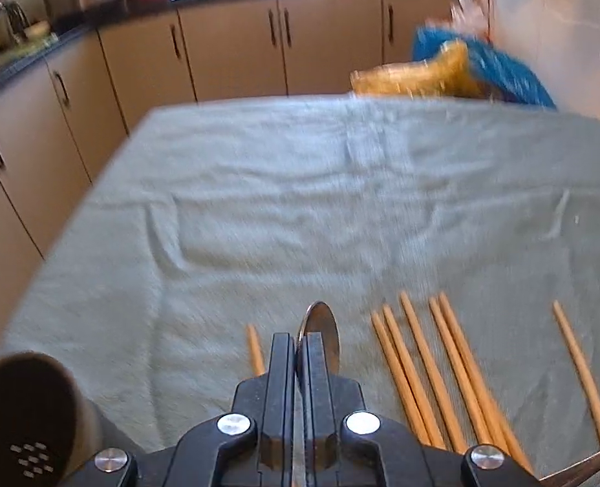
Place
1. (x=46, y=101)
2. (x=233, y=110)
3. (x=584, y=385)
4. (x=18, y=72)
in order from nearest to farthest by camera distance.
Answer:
(x=584, y=385) → (x=233, y=110) → (x=18, y=72) → (x=46, y=101)

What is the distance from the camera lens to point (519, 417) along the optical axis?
0.656 feet

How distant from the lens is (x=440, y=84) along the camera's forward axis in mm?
784

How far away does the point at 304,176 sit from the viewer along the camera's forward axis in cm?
39.2

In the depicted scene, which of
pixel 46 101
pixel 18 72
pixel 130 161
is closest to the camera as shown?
pixel 130 161

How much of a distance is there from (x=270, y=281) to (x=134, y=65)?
145.6cm

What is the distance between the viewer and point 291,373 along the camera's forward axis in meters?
0.100

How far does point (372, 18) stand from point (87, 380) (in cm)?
138.9

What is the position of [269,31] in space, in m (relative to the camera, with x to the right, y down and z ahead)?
(-0.107, -0.763, 1.281)

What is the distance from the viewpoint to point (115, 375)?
0.240m

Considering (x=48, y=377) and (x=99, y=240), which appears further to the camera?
(x=99, y=240)

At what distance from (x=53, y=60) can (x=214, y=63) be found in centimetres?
60.9

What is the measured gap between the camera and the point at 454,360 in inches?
9.20

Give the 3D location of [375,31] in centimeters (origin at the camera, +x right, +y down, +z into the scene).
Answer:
(26.9, -75.6, 125.4)

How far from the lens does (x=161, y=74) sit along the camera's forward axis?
1407 millimetres

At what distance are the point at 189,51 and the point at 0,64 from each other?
0.716 metres

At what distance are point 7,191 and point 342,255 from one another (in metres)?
1.046

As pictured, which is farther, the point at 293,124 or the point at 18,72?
the point at 18,72

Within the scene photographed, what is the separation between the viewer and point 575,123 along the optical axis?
46.8cm

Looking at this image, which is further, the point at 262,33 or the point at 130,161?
the point at 262,33

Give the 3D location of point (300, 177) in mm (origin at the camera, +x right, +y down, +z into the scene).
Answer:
(0, -66, 392)

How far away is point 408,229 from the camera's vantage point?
32.8 centimetres

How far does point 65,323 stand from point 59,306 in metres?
0.022
